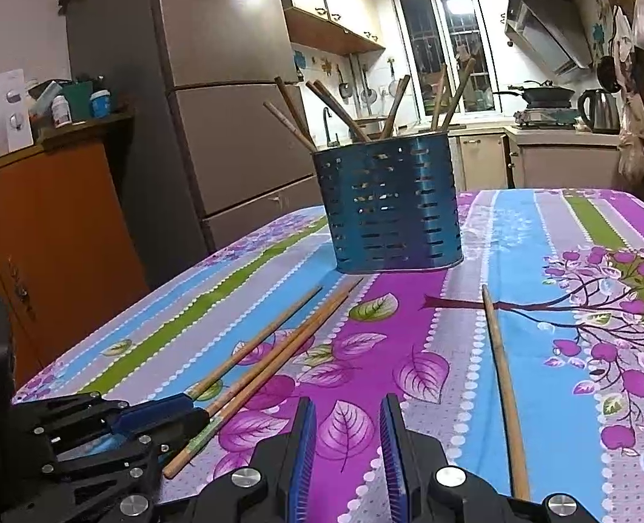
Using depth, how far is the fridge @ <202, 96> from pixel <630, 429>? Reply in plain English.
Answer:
That's roughly 104.1 cm.
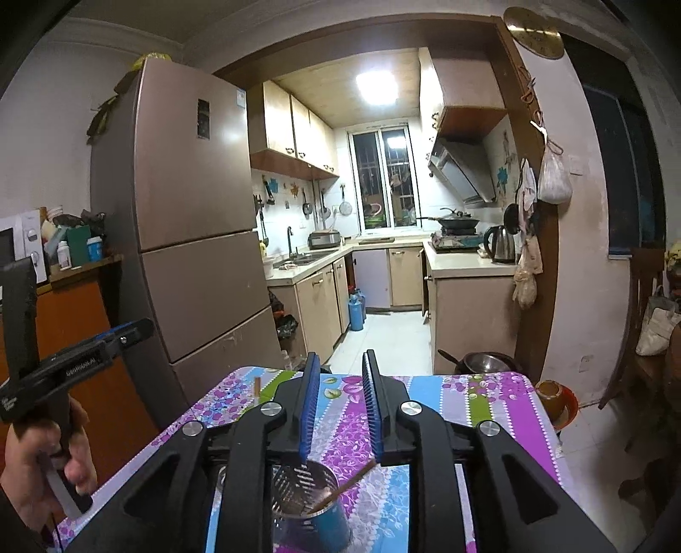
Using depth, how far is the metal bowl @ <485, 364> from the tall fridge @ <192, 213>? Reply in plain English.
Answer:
That's roughly 154.1 cm.
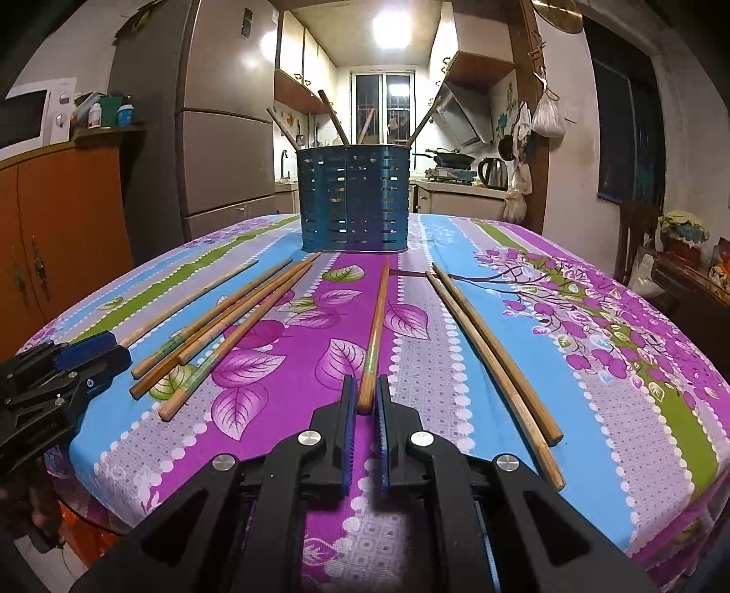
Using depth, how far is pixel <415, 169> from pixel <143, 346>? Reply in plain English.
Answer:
That's roughly 352.7 cm.
